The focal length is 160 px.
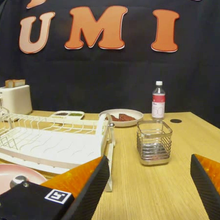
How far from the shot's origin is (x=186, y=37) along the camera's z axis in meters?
0.73

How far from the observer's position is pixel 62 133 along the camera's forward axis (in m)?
0.51

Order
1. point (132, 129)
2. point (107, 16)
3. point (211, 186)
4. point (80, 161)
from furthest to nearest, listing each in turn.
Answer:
point (107, 16) → point (132, 129) → point (80, 161) → point (211, 186)

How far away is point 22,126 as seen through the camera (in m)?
0.56

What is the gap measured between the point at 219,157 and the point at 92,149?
326 mm

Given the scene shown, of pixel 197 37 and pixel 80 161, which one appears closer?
pixel 80 161

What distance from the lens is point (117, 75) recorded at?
83.1cm

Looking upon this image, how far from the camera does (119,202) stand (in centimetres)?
22.9

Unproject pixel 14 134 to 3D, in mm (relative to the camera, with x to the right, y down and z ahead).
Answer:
(-337, 105, 475)

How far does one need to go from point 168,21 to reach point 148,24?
118mm

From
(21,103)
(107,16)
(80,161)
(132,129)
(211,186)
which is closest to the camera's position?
(211,186)

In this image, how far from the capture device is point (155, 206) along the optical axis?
0.687ft

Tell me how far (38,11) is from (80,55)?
511 mm

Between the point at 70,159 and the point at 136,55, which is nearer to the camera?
the point at 70,159

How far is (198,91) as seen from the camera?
800 mm

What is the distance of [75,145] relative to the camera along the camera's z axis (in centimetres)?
43.8

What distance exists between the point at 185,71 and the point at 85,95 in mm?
583

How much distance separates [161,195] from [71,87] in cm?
77.2

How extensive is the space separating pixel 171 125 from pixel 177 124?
1.42 inches

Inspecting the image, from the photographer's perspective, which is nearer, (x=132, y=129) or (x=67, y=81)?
(x=132, y=129)

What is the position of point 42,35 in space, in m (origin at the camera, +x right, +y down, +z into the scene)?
(-0.447, -0.488, 0.816)

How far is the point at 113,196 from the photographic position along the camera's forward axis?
24.6 centimetres

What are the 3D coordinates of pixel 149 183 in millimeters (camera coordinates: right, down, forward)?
(67, 167, 274)
